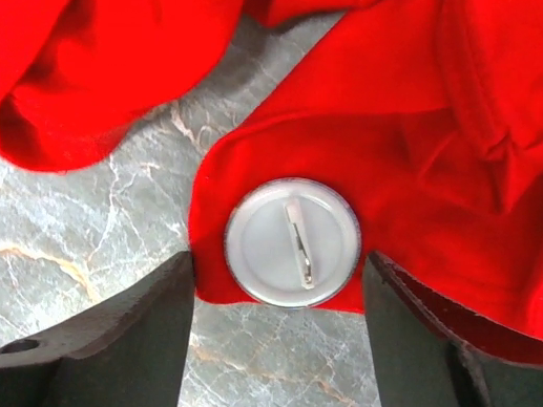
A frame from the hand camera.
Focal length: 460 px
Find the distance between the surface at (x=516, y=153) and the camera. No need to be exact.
0.12 metres, roughly.
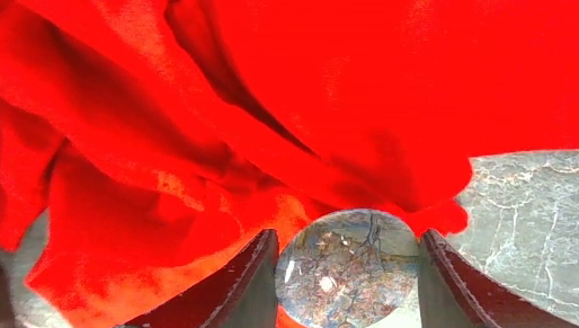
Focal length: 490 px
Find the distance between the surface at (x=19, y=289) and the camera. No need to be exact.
0.21 metres, roughly.
